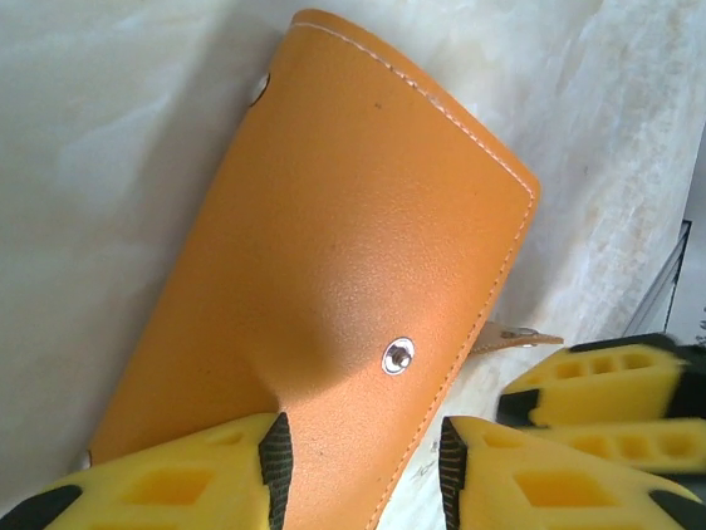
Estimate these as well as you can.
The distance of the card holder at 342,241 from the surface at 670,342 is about 157 mm.
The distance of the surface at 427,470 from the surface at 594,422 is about 69 mm.
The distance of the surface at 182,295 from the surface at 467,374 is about 153 mm.
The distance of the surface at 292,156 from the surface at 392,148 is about 19 mm.
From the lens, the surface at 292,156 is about 80 mm away.
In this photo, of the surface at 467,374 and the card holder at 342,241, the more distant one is the surface at 467,374.
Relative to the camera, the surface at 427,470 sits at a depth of 205 mm.
